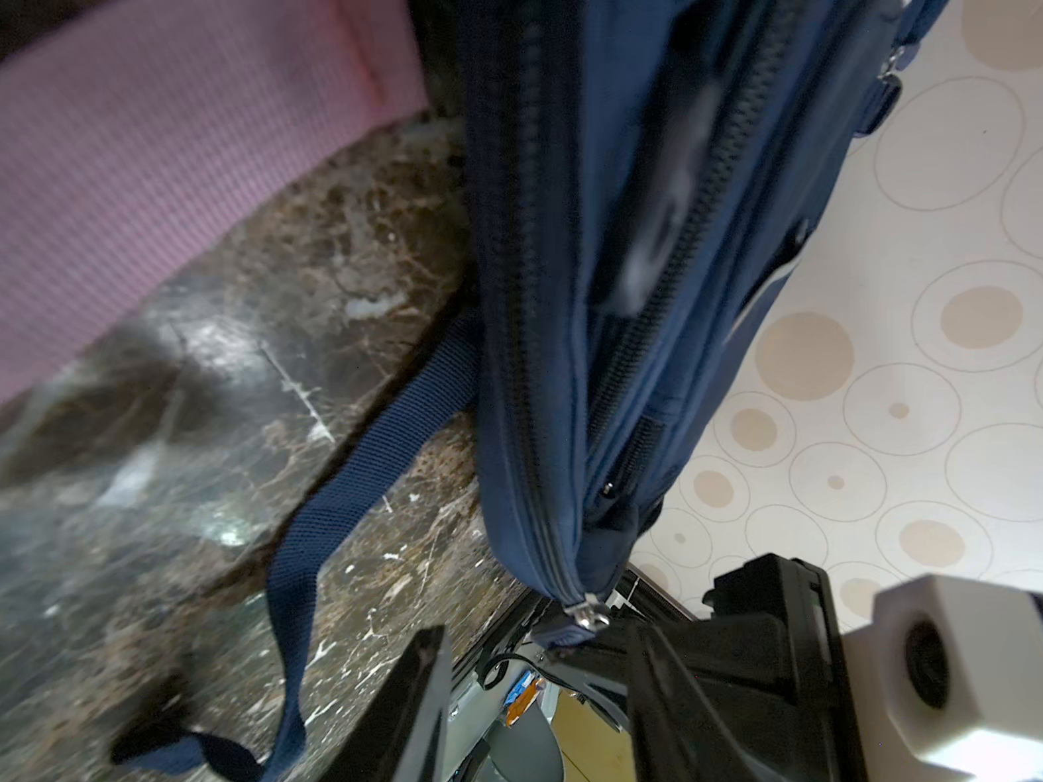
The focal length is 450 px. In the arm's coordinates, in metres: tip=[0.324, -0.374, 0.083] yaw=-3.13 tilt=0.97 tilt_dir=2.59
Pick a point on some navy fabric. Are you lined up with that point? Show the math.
Navy fabric: pixel (441, 390)
Where the gripper would land if lowered vertically: (355, 471)
Error right in the image ≈ 0.030 m
Error up in the image ≈ 0.005 m
Image right, in the arm's axes = (cos(yaw), sin(yaw)) = (cos(-3.13), sin(-3.13)) = (-1.000, -0.012)
Image up, in the arm's axes = (-sin(yaw), cos(yaw)) = (0.012, -1.000)
Move = error right · image right + error up · image up = 0.030 · (-1.000, -0.012) + 0.005 · (0.012, -1.000) = (-0.030, -0.005) m
New position = tip + move = (0.324, -0.374) + (-0.030, -0.005) = (0.294, -0.379) m
Distance to move = √((-0.030)² + (-0.005)²) = 0.030 m
Lined up (within 0.02 m)? 0.030 ≥ 0.02, so no
